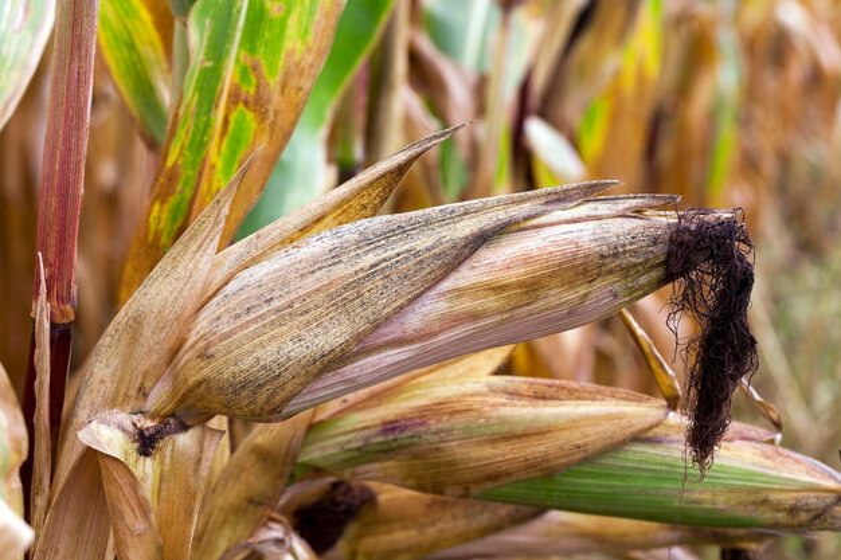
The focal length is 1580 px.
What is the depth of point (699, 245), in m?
0.607
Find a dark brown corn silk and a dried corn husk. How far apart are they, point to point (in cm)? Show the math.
Dark brown corn silk: pixel (715, 316), depth ≈ 63.3 cm
Dried corn husk: pixel (328, 302), depth ≈ 61.8 cm
Offset in the image plane ≈ 15.5 cm
Depth offset = 63.3 - 61.8 = 1.5 cm
Distance = √(offset in the image plane² + depth offset²) = √(15.5² + 1.5²) = 15.6 cm
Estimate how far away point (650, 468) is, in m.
0.733
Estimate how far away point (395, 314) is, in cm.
62.1
